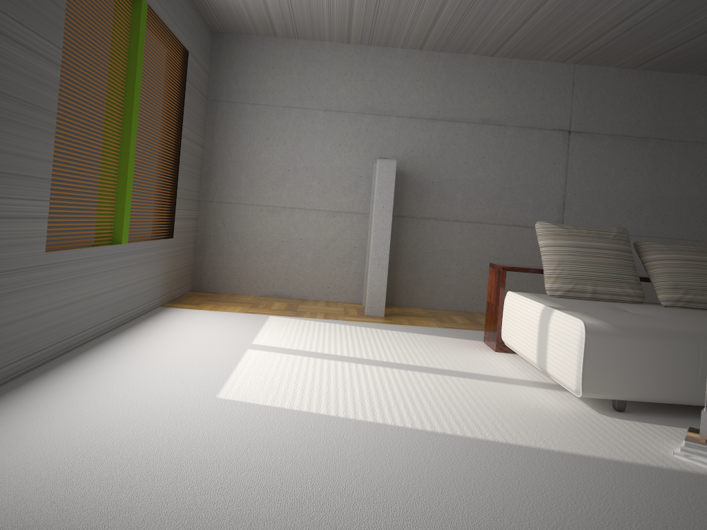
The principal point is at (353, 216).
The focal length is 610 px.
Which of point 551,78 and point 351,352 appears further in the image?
point 551,78

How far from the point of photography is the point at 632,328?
3511 millimetres

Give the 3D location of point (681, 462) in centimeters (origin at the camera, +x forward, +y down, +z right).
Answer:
(280, 113, 151)

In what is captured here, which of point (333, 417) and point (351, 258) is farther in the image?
point (351, 258)

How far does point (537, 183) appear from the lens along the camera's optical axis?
7.50m

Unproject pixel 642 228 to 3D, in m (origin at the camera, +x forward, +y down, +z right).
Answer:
(7.55, 0.16, 3.57)

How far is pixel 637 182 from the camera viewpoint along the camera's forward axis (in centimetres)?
755

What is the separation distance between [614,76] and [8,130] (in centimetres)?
683

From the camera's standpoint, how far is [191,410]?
2.98 meters

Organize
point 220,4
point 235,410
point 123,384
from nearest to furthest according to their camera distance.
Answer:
point 235,410
point 123,384
point 220,4

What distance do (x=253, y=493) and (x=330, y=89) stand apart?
19.2ft

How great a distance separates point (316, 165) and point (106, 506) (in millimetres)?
5668

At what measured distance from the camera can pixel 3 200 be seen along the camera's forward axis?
3.00m

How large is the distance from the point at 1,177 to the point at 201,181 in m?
4.41

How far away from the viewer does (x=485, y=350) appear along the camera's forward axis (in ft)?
16.8

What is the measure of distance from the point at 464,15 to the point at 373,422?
4.48 metres

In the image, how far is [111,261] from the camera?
4557mm

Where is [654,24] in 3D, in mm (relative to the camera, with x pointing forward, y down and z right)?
(5966, -1875, 2939)

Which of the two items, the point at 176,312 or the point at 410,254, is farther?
the point at 410,254

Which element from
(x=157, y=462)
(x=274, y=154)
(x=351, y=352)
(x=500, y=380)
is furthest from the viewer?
(x=274, y=154)

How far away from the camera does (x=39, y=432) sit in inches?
101

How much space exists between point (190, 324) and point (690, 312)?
3926 mm

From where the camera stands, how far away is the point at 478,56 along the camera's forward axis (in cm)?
749
